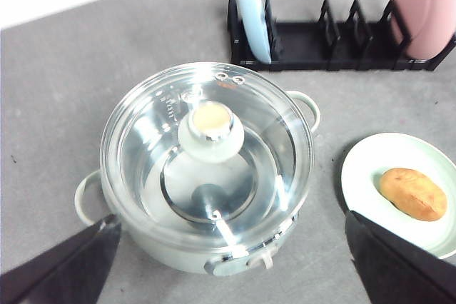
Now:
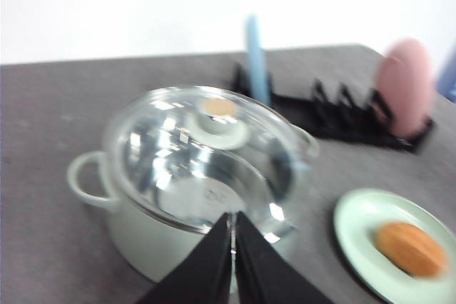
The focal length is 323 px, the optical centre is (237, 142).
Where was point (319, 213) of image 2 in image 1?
[325, 163]
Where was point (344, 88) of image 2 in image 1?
[354, 4]
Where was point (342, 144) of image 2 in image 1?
[352, 74]
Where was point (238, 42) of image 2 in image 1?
out of view
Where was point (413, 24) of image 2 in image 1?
out of view
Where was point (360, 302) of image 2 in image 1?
hidden
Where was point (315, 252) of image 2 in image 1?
[322, 208]
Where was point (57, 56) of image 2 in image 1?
[26, 15]
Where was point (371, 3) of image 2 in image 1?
out of view
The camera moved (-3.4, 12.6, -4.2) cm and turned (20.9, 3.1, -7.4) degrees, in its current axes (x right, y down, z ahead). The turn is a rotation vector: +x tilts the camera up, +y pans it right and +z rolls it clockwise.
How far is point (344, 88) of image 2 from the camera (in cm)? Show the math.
Match in image 1: (354, 4)
Lens distortion: small
With the camera's turn undone = (354, 4) rotated by (-20.9, -3.1, 7.4) degrees = (335, 144)
Disparity in y = 144 - 88 = 56 px
Pixels from centre = 144 - 142 = 2 px
Depth = (focal length * move down - pixels from centre * move ahead) / disparity = (323 * 12.6 - 2 * (-4.2)) / 56 = (4069.8 - (-8.4)) / 56 = 4078.2 / 56 = 72.8 cm
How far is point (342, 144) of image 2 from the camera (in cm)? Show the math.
Match in image 1: (352, 74)
Lens distortion: small
With the camera's turn undone = (352, 74) rotated by (-20.9, -3.1, 7.4) degrees = (332, 207)
Disparity in y = 207 - 144 = 63 px
Pixels from centre = 207 - 142 = 65 px
Depth = (focal length * move down - pixels from centre * move ahead) / disparity = (323 * 12.6 - 65 * (-4.2)) / 63 = (4069.8 - (-273)) / 63 = 4342.8 / 63 = 68.9 cm
